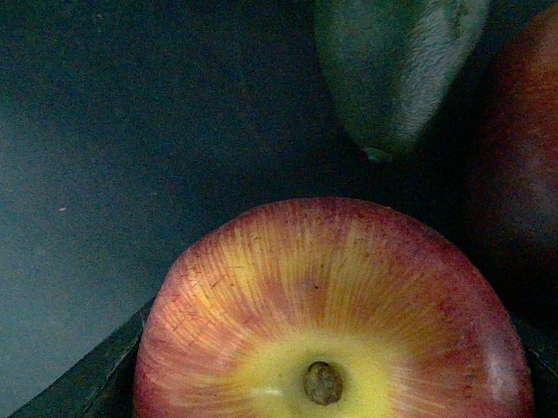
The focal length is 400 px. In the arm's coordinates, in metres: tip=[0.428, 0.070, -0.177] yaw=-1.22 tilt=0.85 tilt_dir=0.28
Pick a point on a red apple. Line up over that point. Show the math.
Red apple: pixel (324, 325)
Spot straight below the gripper: (320, 309)
Error right in the picture ≈ -0.005 m
Error up in the picture ≈ -0.007 m
Picture right, in the arm's axes = (cos(yaw), sin(yaw)) = (cos(-1.22), sin(-1.22)) = (0.344, -0.939)
Picture up, in the arm's axes = (-sin(yaw), cos(yaw)) = (0.939, 0.344)
Move = error right · picture right + error up · picture up = -0.005 · (0.344, -0.939) + (-0.007) · (0.939, 0.344) = (-0.008, 0.002) m
Target = tip + move = (0.428, 0.070) + (-0.008, 0.002) = (0.420, 0.072) m
Distance to move = √((-0.008)² + 0.002²) = 0.008 m
Lined up before moving (within 0.02 m)? 0.008 < 0.02, so yes
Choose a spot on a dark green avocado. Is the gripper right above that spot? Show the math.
Dark green avocado: pixel (398, 58)
Spot straight below the gripper: (320, 309)
Error right in the picture ≈ 0.016 m
Error up in the picture ≈ 0.058 m
Picture right, in the arm's axes = (cos(yaw), sin(yaw)) = (cos(-1.22), sin(-1.22)) = (0.344, -0.939)
Picture up, in the arm's axes = (-sin(yaw), cos(yaw)) = (0.939, 0.344)
Move = error right · picture right + error up · picture up = 0.016 · (0.344, -0.939) + 0.058 · (0.939, 0.344) = (0.060, 0.005) m
Target = tip + move = (0.428, 0.070) + (0.060, 0.005) = (0.488, 0.075) m
Distance to move = √(0.060² + 0.005²) = 0.060 m
Lined up (within 0.02 m)? 0.060 ≥ 0.02, so no
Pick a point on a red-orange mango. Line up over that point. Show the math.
Red-orange mango: pixel (547, 167)
Spot straight below the gripper: (320, 309)
Error right in the picture ≈ 0.051 m
Error up in the picture ≈ 0.031 m
Picture right, in the arm's axes = (cos(yaw), sin(yaw)) = (cos(-1.22), sin(-1.22)) = (0.344, -0.939)
Picture up, in the arm's axes = (-sin(yaw), cos(yaw)) = (0.939, 0.344)
Move = error right · picture right + error up · picture up = 0.051 · (0.344, -0.939) + 0.031 · (0.939, 0.344) = (0.047, -0.037) m
Target = tip + move = (0.428, 0.070) + (0.047, -0.037) = (0.475, 0.033) m
Distance to move = √(0.047² + (-0.037)²) = 0.060 m
Lined up before moving (within 0.02 m)? 0.060 ≥ 0.02, so no
